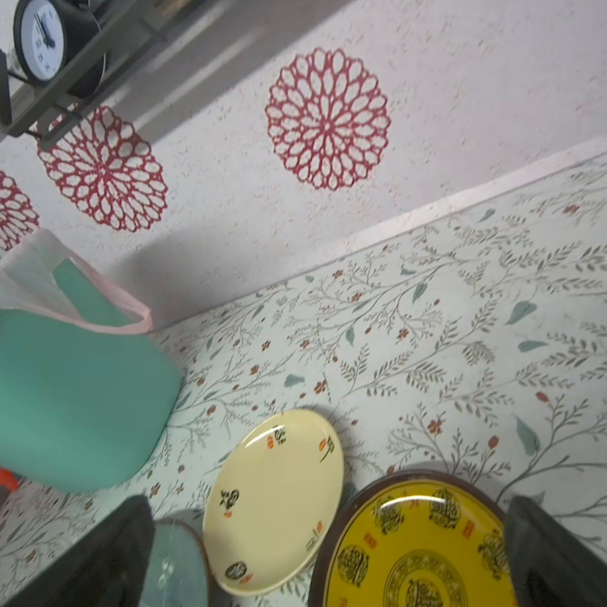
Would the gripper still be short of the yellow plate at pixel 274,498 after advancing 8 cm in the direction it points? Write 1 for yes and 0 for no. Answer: 1
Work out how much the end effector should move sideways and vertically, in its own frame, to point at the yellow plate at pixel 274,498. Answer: 5.4 cm left, 21.2 cm down
